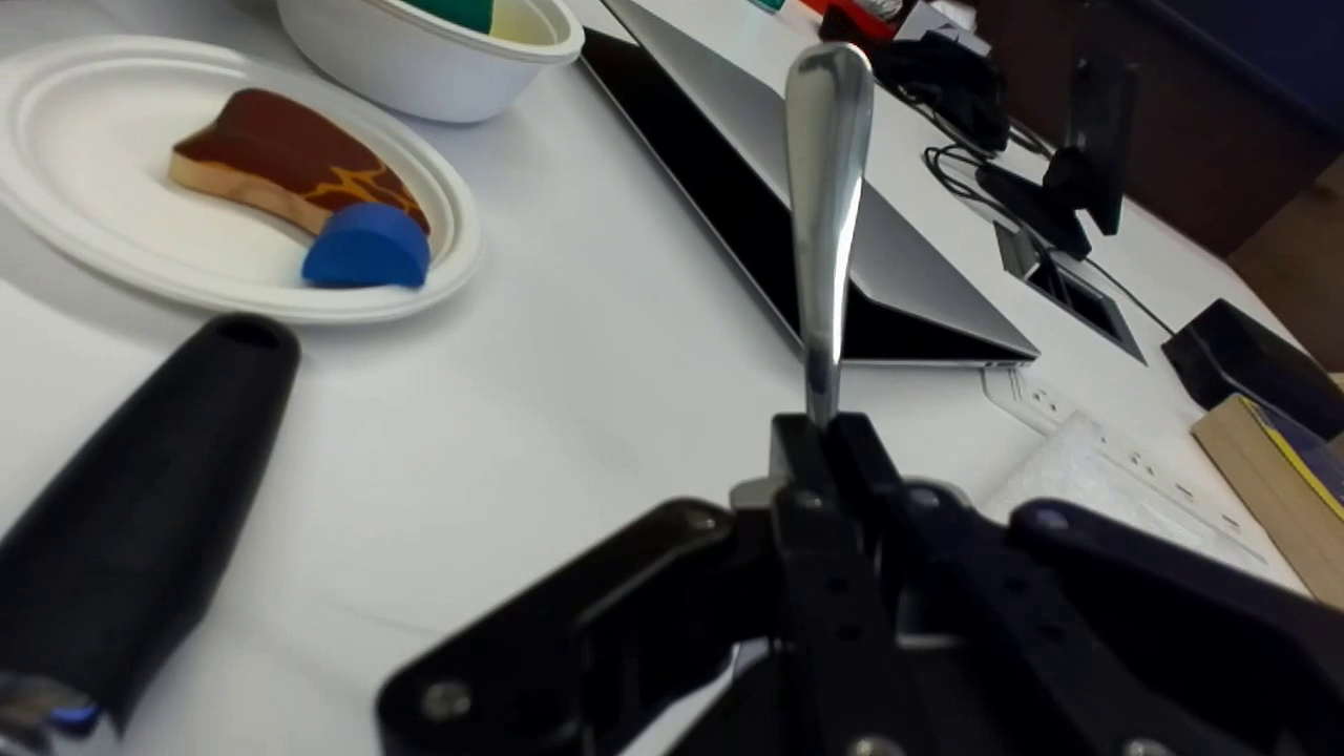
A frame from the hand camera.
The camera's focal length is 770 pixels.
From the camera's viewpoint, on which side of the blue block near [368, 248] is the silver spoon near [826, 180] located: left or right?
right
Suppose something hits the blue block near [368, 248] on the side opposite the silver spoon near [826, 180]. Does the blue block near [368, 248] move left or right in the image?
right
